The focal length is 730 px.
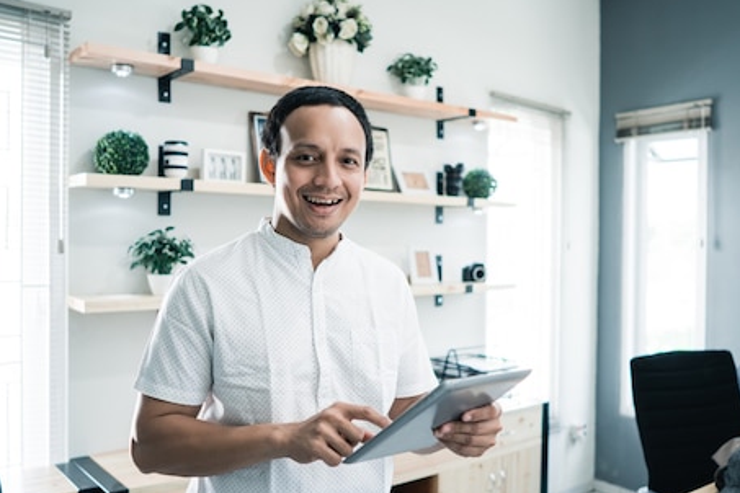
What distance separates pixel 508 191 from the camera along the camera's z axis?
407 cm

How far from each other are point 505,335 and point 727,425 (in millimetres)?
1514

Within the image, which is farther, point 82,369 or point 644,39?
point 644,39

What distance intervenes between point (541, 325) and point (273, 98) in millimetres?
2128

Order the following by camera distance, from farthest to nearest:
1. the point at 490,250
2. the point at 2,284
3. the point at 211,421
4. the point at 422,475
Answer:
the point at 490,250, the point at 422,475, the point at 2,284, the point at 211,421

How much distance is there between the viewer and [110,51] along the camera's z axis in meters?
2.40

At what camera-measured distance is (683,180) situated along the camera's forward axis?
4127mm

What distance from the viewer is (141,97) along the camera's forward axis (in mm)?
2688

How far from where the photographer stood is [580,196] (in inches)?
173

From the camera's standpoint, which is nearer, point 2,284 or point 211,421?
point 211,421

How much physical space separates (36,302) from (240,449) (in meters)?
1.61

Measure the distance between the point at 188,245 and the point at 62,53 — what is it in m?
0.77

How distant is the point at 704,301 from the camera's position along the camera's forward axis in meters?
3.99

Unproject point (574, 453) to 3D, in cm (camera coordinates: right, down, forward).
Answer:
(122, 123, 436)

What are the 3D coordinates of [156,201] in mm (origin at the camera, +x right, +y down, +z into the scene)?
(-788, -165, 2721)

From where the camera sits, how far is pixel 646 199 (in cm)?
430

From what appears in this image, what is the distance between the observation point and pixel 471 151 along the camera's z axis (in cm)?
383

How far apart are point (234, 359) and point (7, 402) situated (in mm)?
1541

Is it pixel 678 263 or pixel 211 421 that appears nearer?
pixel 211 421

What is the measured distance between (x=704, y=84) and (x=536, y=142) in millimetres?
939

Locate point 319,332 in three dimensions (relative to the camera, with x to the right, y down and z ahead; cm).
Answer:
(-9, 15, 132)

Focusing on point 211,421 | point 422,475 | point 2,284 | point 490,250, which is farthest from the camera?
point 490,250

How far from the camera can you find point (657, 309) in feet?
14.0
